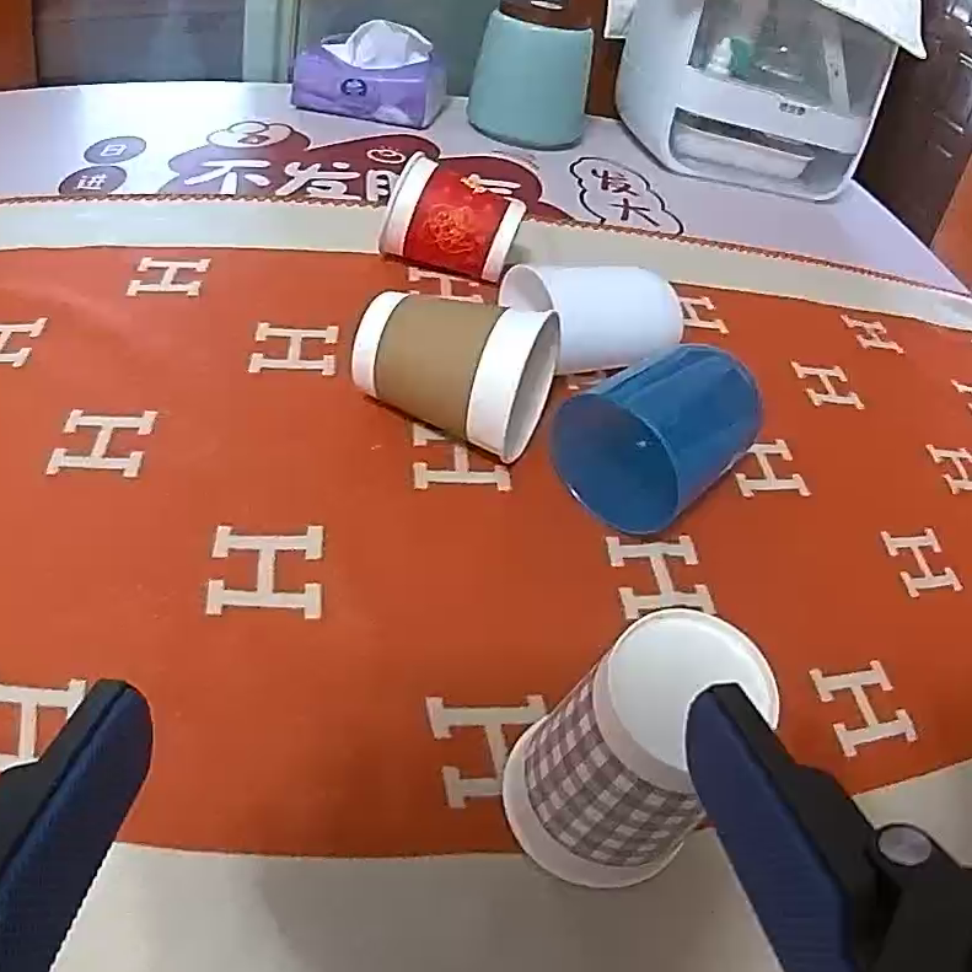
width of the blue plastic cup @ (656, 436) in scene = 6.8 cm.
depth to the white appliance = 58.3 cm.
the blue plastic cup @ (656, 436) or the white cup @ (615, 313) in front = The blue plastic cup.
